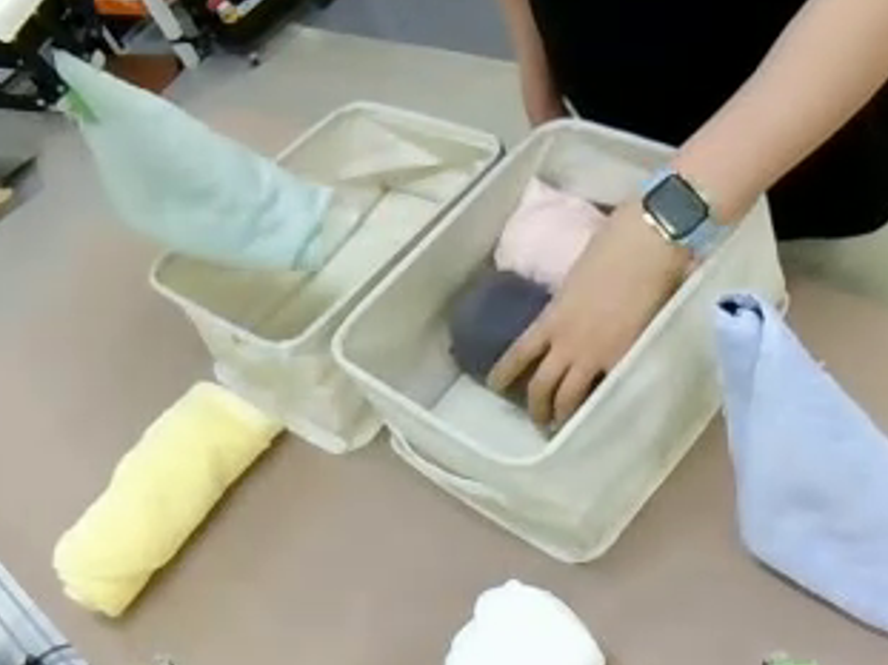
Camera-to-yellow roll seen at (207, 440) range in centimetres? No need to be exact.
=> 85
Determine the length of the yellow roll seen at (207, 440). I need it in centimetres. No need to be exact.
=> 22
